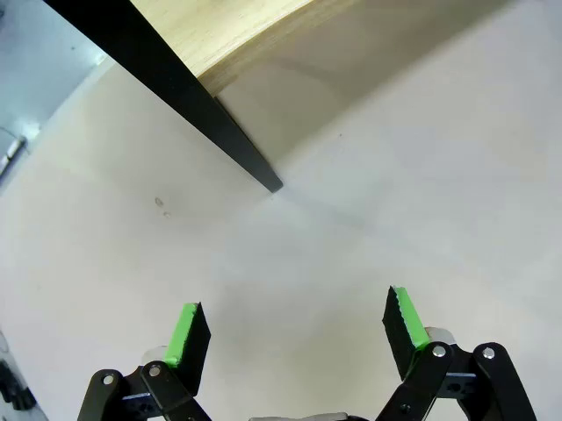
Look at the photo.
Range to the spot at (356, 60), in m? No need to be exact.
0.23 m

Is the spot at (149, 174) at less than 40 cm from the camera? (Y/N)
Y

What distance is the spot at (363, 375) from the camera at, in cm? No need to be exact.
21 cm

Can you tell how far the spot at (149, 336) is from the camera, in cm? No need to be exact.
23 cm

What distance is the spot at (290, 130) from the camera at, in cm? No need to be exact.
23 cm

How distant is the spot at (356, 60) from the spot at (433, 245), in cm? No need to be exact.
16 cm

